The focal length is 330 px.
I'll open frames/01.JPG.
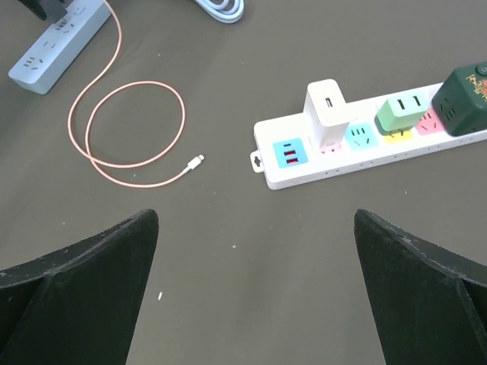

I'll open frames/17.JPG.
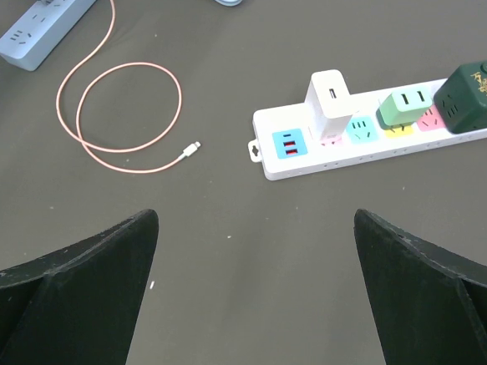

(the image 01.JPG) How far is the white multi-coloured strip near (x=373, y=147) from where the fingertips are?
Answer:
26.0 cm
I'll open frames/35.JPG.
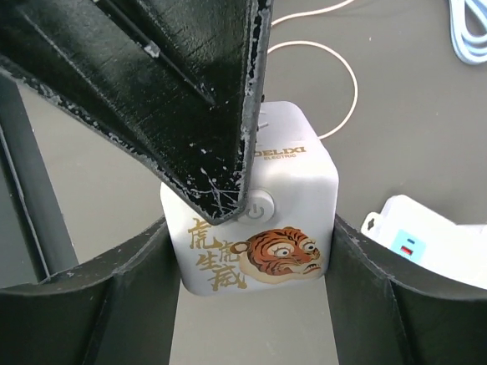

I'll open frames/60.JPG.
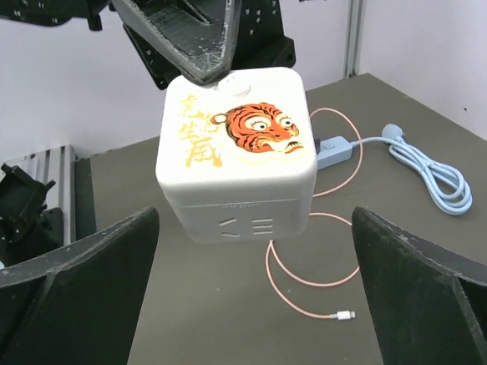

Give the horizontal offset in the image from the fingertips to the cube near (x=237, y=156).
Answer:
Left by 0.5 cm
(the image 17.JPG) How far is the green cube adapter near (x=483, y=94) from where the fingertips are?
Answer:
29.9 cm
